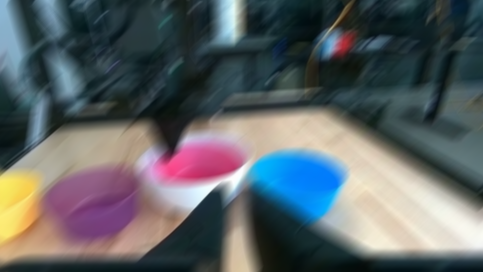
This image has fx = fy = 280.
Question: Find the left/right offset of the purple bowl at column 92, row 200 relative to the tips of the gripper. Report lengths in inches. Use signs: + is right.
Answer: -7.4

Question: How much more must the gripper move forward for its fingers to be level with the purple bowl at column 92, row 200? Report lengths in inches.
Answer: 10.3

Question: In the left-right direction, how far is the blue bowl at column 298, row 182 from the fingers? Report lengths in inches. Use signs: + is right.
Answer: +4.6

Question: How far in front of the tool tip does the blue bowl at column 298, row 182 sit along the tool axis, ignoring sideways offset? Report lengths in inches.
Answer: 10.9

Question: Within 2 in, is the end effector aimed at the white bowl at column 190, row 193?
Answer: No

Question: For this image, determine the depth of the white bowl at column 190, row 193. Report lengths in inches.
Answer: 13.0

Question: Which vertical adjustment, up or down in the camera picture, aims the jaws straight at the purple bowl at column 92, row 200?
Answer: down

